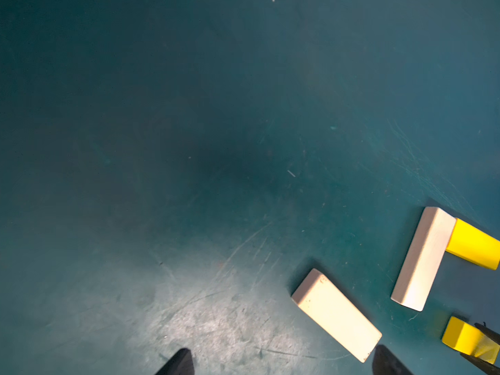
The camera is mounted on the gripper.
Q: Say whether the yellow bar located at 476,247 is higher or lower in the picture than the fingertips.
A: The yellow bar located at 476,247 is higher in the picture.
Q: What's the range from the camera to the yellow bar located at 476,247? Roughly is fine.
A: From where the picture was taken, the yellow bar located at 476,247 is about 23 centimetres away.
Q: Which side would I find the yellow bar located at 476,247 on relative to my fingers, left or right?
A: The side of the gripper that the yellow bar located at 476,247 is on is the right.
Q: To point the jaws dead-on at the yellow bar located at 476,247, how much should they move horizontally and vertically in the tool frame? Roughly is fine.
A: To center the yellow bar located at 476,247 on the tool axis, the gripper moves 19 centimetres to the right and 5 centimetres down.
